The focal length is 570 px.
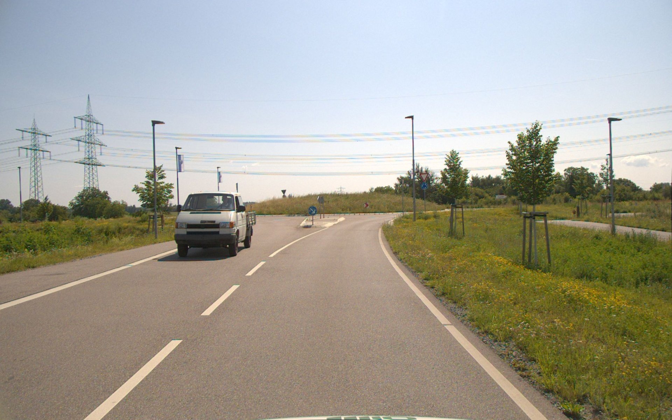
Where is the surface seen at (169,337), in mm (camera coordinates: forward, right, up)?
(6616, -2007, -1463)

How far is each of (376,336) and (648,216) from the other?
127 ft

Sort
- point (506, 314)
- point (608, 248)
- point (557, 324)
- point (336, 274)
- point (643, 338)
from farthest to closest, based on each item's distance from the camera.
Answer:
point (608, 248) > point (336, 274) > point (506, 314) > point (557, 324) > point (643, 338)

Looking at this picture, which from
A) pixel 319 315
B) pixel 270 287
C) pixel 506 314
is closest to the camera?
pixel 506 314

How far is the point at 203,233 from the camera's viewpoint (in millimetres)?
17115

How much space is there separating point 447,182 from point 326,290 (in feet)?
71.1

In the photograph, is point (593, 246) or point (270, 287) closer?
point (270, 287)

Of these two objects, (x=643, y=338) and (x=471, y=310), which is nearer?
(x=643, y=338)

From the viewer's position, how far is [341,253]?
1781 centimetres

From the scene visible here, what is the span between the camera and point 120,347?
616 cm

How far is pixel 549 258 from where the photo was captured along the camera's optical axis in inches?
643

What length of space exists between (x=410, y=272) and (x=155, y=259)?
7819mm

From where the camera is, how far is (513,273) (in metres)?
11.3

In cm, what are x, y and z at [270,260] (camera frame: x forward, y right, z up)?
(1537, -194, -141)

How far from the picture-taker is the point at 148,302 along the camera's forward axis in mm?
9038

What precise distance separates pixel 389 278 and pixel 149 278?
204 inches

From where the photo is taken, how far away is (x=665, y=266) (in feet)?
46.1

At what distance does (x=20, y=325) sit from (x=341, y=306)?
14.1 feet

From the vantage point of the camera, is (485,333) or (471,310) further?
(471,310)

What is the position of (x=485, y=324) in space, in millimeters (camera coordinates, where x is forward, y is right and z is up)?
(7188, 1834, -1429)

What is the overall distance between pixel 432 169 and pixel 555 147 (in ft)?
110

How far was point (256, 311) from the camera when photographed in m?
8.18

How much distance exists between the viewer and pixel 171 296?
9.50 m
